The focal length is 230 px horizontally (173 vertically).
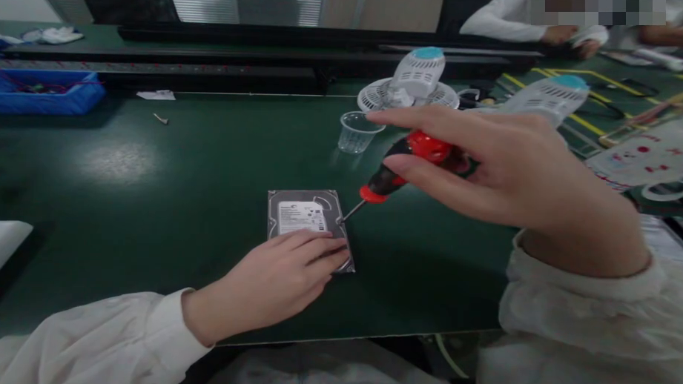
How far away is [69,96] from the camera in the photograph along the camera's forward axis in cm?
32.5

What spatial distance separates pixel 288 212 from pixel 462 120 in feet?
0.782

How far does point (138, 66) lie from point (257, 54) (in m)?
0.284

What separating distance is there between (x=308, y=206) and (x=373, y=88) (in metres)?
0.429

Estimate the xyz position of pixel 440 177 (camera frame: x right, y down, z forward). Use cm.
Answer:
(5.4, -1.2, 14.7)

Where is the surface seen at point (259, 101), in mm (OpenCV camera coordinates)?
(-196, -291, 515)

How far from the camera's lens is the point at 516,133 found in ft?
0.420

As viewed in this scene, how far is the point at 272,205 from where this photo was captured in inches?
12.28

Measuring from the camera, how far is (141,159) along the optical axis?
421 mm

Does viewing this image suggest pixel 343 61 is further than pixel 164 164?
Yes

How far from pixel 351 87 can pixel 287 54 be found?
7.90 inches

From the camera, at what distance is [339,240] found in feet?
0.927

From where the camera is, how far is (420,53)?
1.462ft

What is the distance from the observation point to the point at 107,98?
0.396 meters

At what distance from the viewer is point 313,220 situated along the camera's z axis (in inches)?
12.25

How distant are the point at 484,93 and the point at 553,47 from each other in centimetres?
64.1

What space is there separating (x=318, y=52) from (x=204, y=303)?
76.1 cm

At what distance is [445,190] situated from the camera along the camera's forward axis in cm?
14.9

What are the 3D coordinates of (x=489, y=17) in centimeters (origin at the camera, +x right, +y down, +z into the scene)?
(53.6, -86.5, 93.3)
